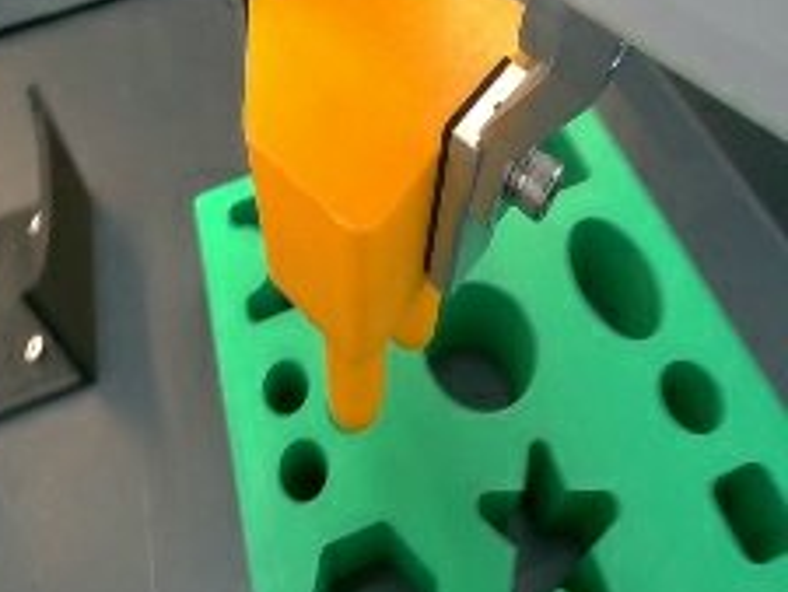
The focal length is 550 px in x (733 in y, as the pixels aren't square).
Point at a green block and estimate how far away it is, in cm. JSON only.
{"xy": [597, 397], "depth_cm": 24.1}
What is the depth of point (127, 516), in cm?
28.7
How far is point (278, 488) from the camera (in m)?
0.236
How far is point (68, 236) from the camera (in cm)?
32.5
